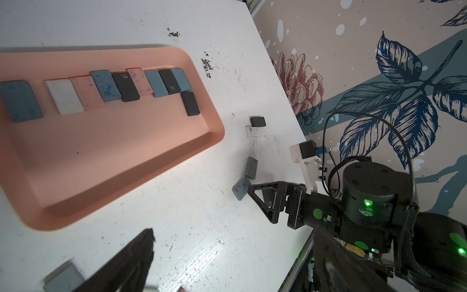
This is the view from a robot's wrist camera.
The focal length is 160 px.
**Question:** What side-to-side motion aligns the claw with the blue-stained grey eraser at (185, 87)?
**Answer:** 9.4 centimeters to the left

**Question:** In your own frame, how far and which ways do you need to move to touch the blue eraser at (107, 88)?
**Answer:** 19.0 centimeters to the left, 4.4 centimeters up, 19.5 centimeters forward

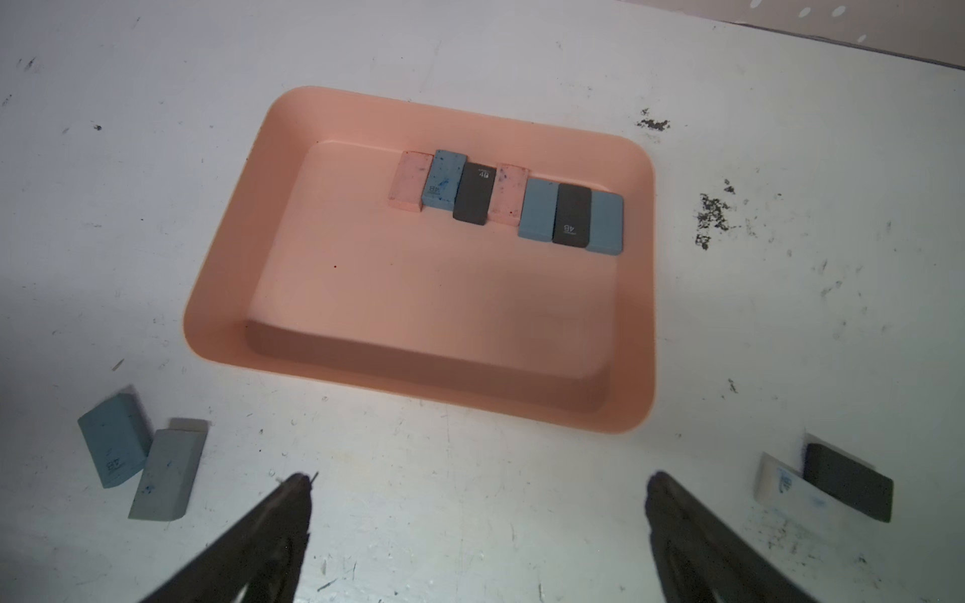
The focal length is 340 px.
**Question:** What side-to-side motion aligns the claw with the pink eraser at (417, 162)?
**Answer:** 5.1 centimeters to the left

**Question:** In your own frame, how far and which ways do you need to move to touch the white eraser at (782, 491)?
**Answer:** 18.3 centimeters to the right, 10.2 centimeters down, 7.4 centimeters forward

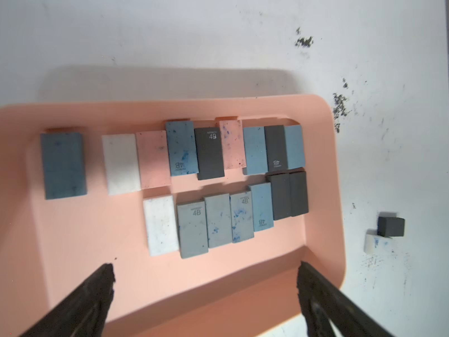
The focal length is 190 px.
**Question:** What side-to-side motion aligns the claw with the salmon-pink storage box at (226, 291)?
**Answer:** 2.3 centimeters to the right

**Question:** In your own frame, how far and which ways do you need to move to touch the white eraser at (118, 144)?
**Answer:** 6.8 centimeters to the left, 3.4 centimeters up, 7.8 centimeters forward

